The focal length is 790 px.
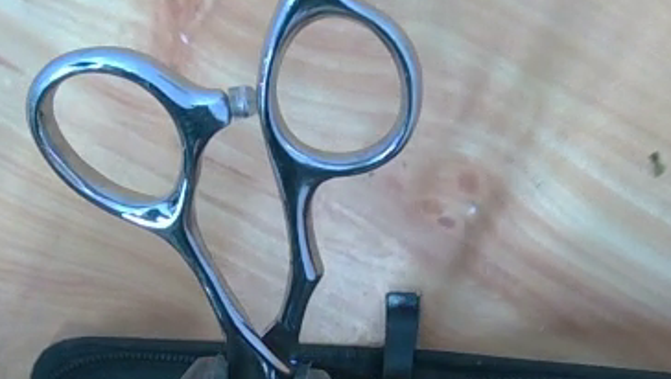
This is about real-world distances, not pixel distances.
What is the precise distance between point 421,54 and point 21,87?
119 mm

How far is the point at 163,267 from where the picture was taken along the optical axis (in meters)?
0.22

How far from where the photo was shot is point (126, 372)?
214 millimetres

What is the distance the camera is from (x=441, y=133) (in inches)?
8.07

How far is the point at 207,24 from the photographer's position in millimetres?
222

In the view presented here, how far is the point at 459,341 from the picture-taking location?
0.20 m

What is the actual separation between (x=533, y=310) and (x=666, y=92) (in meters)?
0.06

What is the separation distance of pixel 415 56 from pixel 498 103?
0.96 inches

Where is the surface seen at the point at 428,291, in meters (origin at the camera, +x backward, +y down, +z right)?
(-0.204, 0.027, 0.024)

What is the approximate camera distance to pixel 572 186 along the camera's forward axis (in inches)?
7.74

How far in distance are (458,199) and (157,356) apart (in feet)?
0.30

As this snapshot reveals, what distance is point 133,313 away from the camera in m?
0.23

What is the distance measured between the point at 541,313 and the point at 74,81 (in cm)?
14.6

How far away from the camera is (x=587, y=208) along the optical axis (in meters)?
0.20

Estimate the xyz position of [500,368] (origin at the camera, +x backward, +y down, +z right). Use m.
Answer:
(-0.182, 0.042, 0.038)

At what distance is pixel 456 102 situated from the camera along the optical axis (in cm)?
20.5

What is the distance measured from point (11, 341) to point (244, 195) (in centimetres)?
8.8

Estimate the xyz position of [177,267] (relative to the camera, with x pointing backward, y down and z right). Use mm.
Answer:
(-222, 22, -45)
